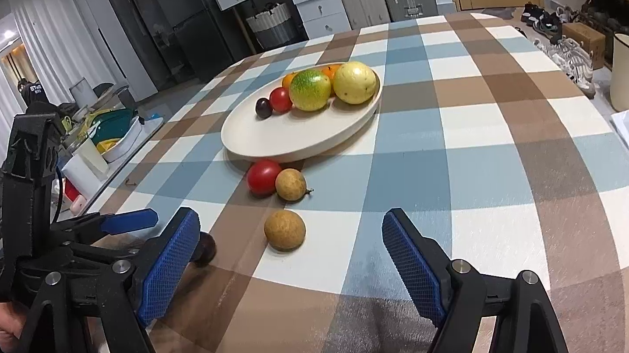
With the cream plate seen at column 252, row 141 as reference, camera depth of the dark plum: closer.
Judged by distance to the camera, the cream plate seen at column 252, row 141 versus the round brown fruit seen at column 284, row 229 is farther.
Pushing the cream plate seen at column 252, row 141 to the small brown fruit seen at column 291, row 183 moves it, in depth from the camera, closer
The vertical direction in the picture that takes the cream plate seen at column 252, row 141 to the dark plum is down.
To be in the horizontal centre of the wrist-camera image, the dark plum would need to be nudged to the right.
Toward the red tomato seen at column 263, row 176, the dark plum must move in the image in this vertical direction: up.
